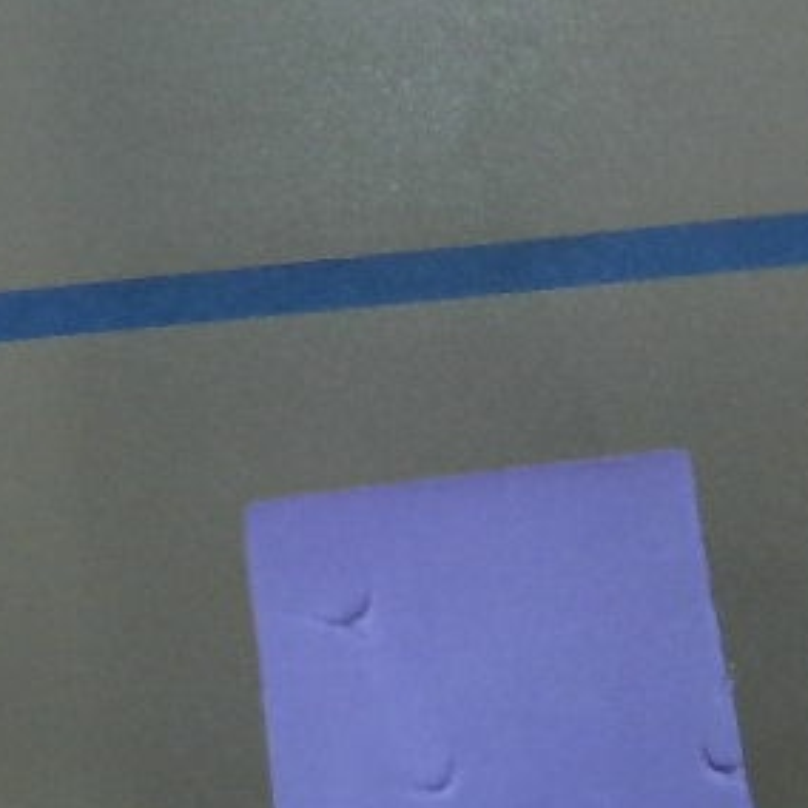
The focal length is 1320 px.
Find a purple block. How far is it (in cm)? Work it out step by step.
Position in the image: (505, 743)
Endpoints: (267, 731), (728, 677)
Span in pixels = sqrt((728 - 267)^2 + (731 - 677)^2) = 464 px
Physical span: about 6.0 cm
Distance = focal length * physical span / span in pixels = 1320 * 6.0 / 464 = 17.1 cm
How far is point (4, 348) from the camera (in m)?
0.253
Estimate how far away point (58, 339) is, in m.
0.253
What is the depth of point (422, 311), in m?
0.247
